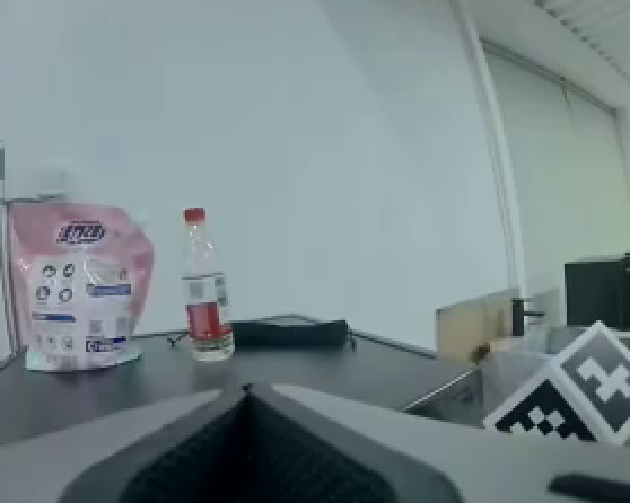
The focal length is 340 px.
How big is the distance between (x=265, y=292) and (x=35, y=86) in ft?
3.107

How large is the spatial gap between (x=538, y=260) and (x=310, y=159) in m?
1.746

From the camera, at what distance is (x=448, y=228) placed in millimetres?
1474

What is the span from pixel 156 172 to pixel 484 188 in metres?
1.501

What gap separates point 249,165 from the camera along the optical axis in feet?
3.367

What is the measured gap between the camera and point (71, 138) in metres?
0.761

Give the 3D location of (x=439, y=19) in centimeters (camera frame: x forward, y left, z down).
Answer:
(160.9, -73.0, -123.1)

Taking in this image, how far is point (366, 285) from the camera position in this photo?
1.237 m

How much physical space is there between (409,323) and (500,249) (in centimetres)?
72.1

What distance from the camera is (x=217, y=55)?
97.9cm

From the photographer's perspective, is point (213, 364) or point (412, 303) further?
point (412, 303)

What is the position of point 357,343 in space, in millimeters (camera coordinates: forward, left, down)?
(526, -67, 142)

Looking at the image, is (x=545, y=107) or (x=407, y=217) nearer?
(x=407, y=217)

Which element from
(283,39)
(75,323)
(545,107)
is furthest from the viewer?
(545,107)

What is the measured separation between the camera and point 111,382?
37.2cm

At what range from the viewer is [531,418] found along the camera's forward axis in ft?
0.613

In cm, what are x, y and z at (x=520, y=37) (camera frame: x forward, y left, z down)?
(207.8, -155.3, -147.3)

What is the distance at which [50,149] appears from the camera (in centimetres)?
73.3

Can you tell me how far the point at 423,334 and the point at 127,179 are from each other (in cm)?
122.4

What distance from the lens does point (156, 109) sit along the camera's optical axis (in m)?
0.883

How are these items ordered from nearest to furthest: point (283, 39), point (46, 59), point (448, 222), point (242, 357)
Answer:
1. point (242, 357)
2. point (46, 59)
3. point (283, 39)
4. point (448, 222)

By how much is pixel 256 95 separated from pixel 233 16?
0.326m
